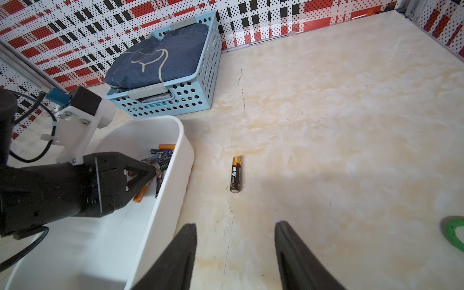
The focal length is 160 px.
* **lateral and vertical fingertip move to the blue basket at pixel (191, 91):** left: 85 millimeters, then up: 31 millimeters
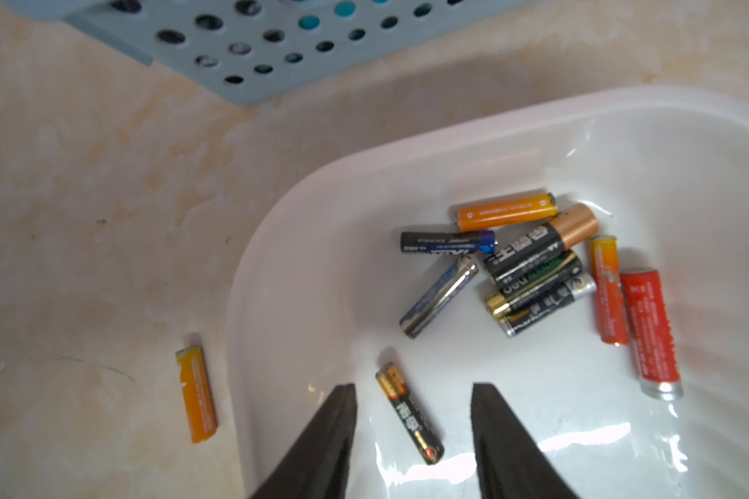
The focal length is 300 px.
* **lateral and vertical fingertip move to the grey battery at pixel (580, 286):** right: 74 millimeters, then up: 10 millimeters
